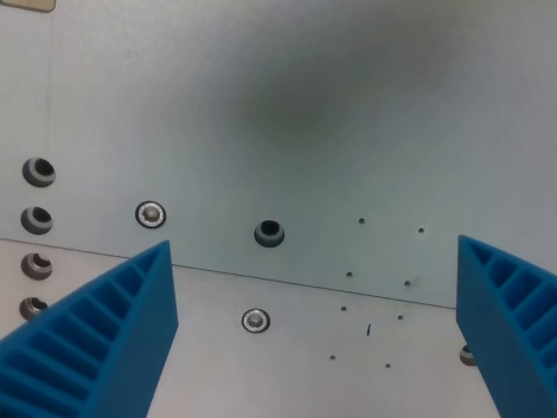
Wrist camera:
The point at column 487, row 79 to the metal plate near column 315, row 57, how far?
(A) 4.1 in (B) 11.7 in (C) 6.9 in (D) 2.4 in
A
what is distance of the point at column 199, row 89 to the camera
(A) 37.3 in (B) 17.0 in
B
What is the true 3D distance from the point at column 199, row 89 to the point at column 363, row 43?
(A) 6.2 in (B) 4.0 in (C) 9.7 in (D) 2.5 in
B
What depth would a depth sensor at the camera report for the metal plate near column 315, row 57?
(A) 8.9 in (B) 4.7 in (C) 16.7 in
C
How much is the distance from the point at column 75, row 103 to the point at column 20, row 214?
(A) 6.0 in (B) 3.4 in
B
